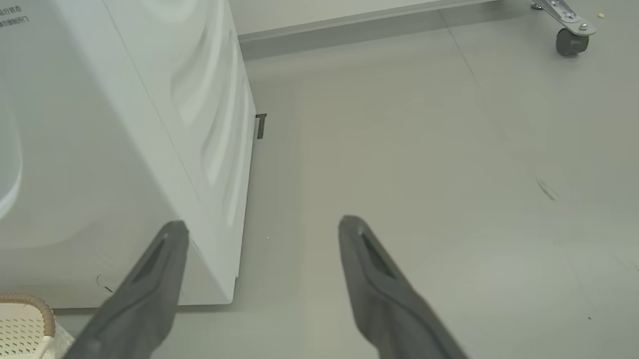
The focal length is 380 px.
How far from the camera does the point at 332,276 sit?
1.729ft

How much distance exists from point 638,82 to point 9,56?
91.0 centimetres

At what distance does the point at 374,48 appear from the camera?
0.918m

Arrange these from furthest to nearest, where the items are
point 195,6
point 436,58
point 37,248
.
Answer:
point 436,58 > point 195,6 > point 37,248

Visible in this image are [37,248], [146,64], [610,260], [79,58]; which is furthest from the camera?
[610,260]

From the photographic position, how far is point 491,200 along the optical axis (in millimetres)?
589

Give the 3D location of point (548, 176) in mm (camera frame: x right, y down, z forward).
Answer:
(332, -4, 608)

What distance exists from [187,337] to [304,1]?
68.7 cm

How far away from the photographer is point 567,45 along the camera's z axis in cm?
79.2

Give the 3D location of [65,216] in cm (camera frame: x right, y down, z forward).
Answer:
(-24.3, 3.5, 33.2)

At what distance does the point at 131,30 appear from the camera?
27.4 cm

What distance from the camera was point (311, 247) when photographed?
56.3cm

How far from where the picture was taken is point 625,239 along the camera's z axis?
527 millimetres

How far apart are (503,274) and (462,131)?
27.4 centimetres

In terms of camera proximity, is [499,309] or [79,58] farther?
[499,309]

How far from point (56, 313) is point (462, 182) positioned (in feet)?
2.127

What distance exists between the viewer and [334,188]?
636 mm

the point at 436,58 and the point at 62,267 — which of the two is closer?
the point at 62,267

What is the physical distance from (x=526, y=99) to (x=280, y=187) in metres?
0.467

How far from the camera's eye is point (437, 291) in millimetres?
502

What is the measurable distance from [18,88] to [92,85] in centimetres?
5.3

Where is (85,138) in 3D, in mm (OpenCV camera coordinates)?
(-175, -31, 263)

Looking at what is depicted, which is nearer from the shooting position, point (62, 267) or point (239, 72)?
point (62, 267)
